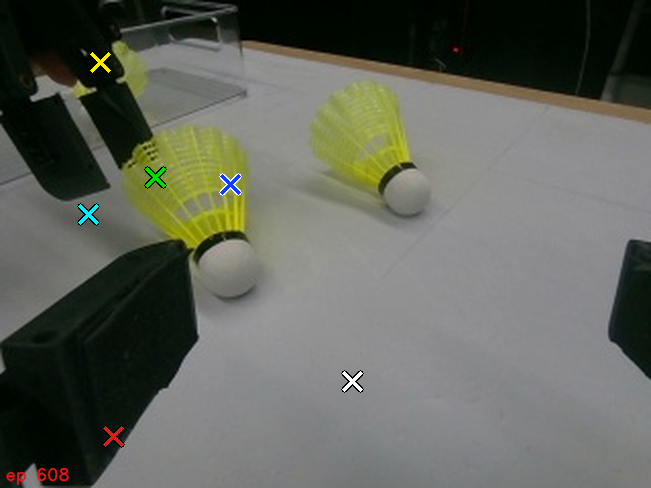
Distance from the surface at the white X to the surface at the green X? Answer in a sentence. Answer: My estimate is 13 cm.
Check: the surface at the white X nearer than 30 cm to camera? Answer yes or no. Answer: Yes.
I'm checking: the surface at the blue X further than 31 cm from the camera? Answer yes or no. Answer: No.
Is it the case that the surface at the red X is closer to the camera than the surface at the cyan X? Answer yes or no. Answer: Yes.
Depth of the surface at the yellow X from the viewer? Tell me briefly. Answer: Roughly 22 cm.
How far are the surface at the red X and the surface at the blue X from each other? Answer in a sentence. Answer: That's roughly 17 cm.
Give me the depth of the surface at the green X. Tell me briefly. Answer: Somewhere near 22 cm.
